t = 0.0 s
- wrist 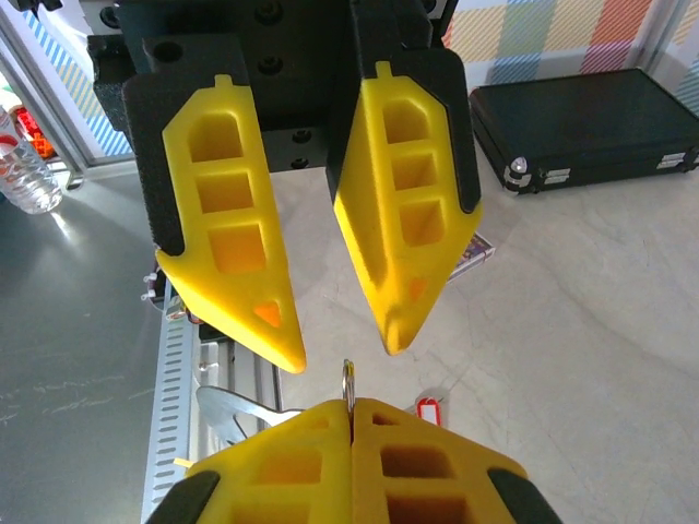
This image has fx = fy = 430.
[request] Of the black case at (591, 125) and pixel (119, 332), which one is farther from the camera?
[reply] Of the pair pixel (119, 332) and the black case at (591, 125), the one farther out is the black case at (591, 125).
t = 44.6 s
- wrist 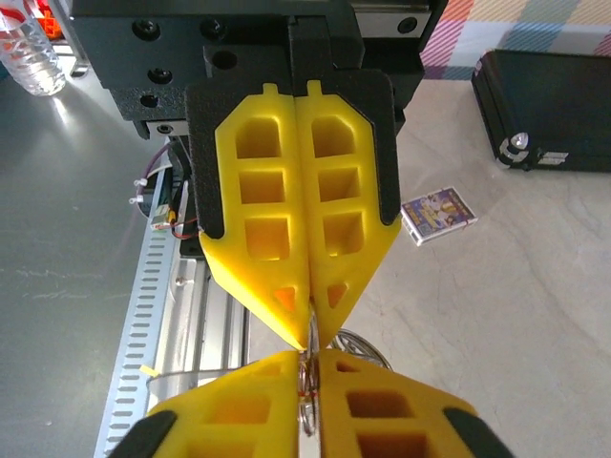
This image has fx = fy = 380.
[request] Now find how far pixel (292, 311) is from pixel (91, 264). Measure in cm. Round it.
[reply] Measured point to point, pixel (91, 264) and pixel (292, 311) are 43 centimetres apart.
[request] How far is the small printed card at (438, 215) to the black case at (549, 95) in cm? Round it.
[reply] The distance from the small printed card at (438, 215) to the black case at (549, 95) is 26 centimetres.
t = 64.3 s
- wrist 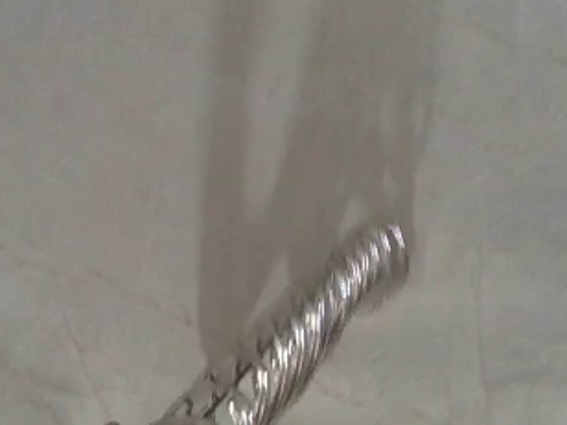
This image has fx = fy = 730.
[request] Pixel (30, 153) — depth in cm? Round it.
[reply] Pixel (30, 153) lies at roughly 26 centimetres from the camera.
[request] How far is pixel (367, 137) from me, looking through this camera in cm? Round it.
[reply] Pixel (367, 137) appears at a camera distance of 24 centimetres.
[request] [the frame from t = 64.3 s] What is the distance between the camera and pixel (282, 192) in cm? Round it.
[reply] Seen from the camera, pixel (282, 192) lies at a depth of 24 centimetres.
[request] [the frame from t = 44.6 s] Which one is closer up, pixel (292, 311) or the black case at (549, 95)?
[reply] The nearer to the camera, of pixel (292, 311) and the black case at (549, 95), is pixel (292, 311).
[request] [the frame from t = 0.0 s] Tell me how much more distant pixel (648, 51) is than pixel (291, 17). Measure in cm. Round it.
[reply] The camera's distance to pixel (648, 51) is greater than its distance to pixel (291, 17) by 66 centimetres.
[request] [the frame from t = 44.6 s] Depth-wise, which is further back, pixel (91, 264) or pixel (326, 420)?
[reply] Between pixel (91, 264) and pixel (326, 420), the object deeper in the scene is pixel (91, 264).
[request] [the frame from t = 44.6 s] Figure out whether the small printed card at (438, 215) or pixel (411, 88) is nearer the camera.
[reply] Of pixel (411, 88) and the small printed card at (438, 215), the shallower in depth is pixel (411, 88).
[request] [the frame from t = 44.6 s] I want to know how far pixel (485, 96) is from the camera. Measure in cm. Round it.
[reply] Along the camera's viewing axis, pixel (485, 96) is 59 centimetres out.
